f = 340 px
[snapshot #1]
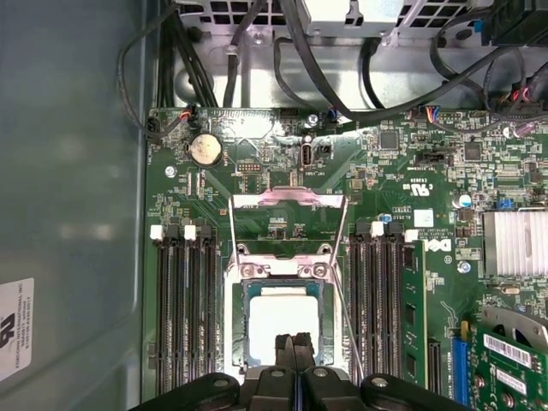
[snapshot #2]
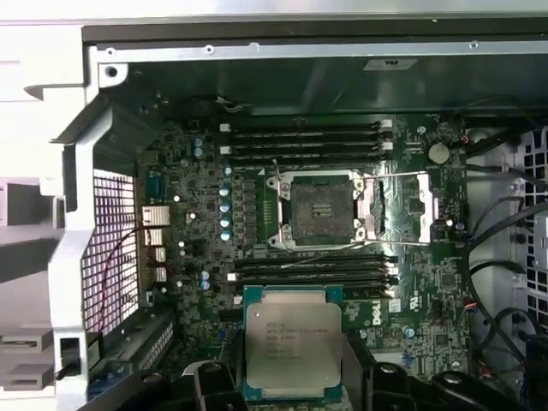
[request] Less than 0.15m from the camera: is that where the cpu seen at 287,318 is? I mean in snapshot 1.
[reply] no
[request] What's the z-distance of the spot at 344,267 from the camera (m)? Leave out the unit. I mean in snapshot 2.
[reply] 0.323
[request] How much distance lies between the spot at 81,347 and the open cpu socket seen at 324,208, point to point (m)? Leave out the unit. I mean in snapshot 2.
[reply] 0.223
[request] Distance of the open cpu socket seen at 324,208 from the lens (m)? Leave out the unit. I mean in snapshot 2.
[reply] 0.323
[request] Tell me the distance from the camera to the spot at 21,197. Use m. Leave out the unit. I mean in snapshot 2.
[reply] 0.306
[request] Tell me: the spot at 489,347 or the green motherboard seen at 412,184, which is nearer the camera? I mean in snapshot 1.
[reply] spot at 489,347
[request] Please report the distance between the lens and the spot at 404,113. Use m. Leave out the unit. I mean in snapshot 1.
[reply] 0.233
